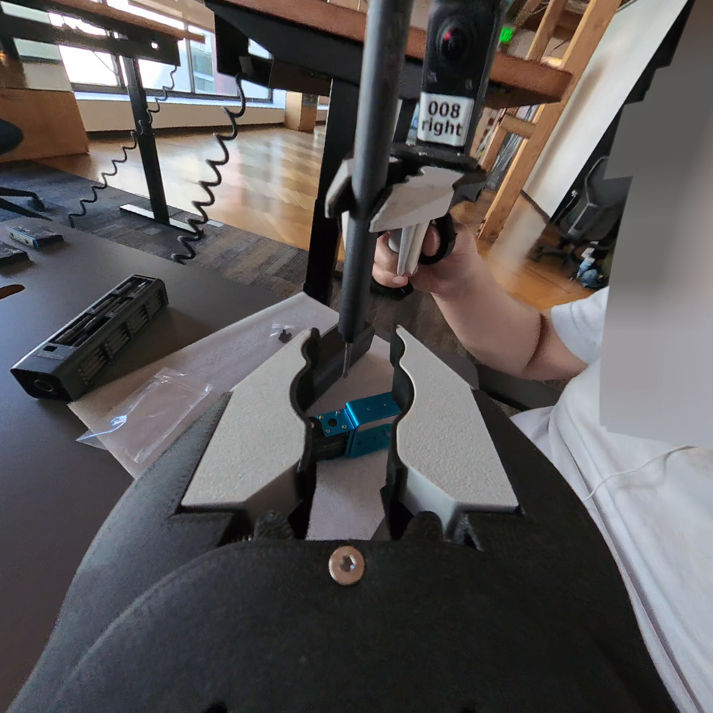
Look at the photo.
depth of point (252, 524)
6.5 centimetres

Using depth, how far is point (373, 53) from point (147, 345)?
34.8 centimetres

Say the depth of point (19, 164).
219.4 centimetres

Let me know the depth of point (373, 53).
10.9 centimetres

